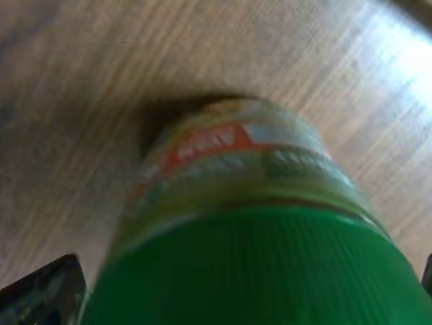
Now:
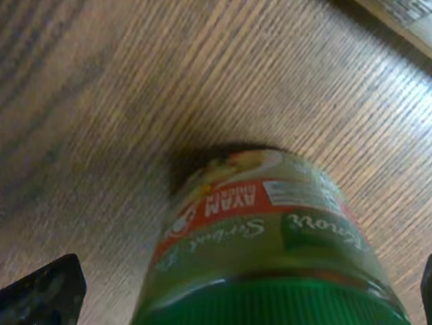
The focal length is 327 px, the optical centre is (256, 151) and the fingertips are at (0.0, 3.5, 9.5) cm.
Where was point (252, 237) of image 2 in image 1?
[232, 171]
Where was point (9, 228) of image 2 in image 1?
out of view
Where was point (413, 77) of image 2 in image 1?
[397, 19]
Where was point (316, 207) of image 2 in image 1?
[301, 146]
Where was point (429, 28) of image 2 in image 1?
out of view
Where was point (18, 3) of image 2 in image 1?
out of view
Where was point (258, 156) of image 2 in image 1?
[236, 104]
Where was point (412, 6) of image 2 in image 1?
out of view
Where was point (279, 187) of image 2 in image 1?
[260, 128]
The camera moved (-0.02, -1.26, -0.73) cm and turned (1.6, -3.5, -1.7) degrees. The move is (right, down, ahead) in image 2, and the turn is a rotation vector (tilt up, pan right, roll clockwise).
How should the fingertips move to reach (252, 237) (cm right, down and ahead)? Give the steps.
Match in image 1: (232, 171)
Lens distortion: small
With the camera's turn undone = (232, 171) rotated by (-1.6, 3.5, 1.7) degrees = (251, 180)
Shift in y = 180 - 237 = -57 px
Pixels from centre = 180 - 151 = 29 px
Depth = (focal length · move down - pixels from centre · move ahead) / shift = (327 · (-1.26) - 29 · (-0.73)) / (-57) = (-412.02 - (-21.17)) / (-57) = -390.85 / (-57) = 6.9 cm
Right of the camera = (x - centre x) · depth / focal length = (252 - 256) · 6.9 / 327 = -0.1 cm
Down from the camera = (y - centre y) · depth / focal length = (237 - 151) · 6.9 / 327 = 1.8 cm
Offset = (right, down, depth) - fingertips = (-0.1, 1.8, 6.9) - (0.0, 3.5, 9.5) = (-0.1, -1.7, -2.6) cm
Between the fingers? no
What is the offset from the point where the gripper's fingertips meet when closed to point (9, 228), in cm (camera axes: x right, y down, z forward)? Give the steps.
Match in image 1: out of view, so can't triangulate
Depth ≈ 12.3 cm
Right of the camera = (x - centre x) · depth / focal length = (9 - 256) · 12.3 / 327 = -9.3 cm
Down from the camera = (y - centre y) · depth / focal length = (228 - 151) · 12.3 / 327 = 2.9 cm
Offset = (right, down, depth) - fingertips = (-9.3, 2.9, 12.3) - (0.0, 3.5, 9.5) = (-9.3, -0.6, 2.8) cm
Between the fingers? no
